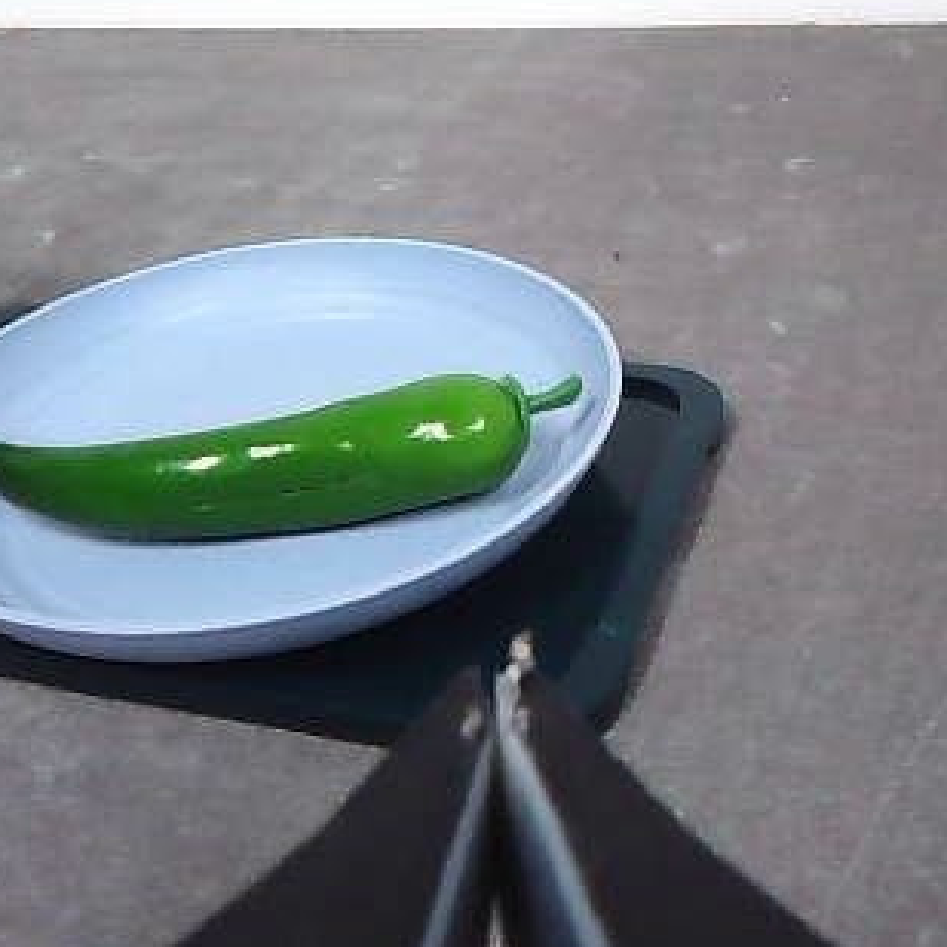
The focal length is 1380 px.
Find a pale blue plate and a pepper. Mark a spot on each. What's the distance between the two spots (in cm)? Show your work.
Pale blue plate: at (298, 323), depth ~ 44.3 cm
Pepper: at (427, 442), depth ~ 34.4 cm
Gap across the image ~ 6.0 cm
Depth gap = 44.3 - 34.4 = 9.9 cm
Distance = sqrt(gap across the image**2 + depth gap**2) = sqrt(6.0**2 + 9.9**2) = 11.6 cm
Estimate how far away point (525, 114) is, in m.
0.635
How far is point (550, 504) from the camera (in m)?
0.322
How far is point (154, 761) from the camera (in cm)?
30.4
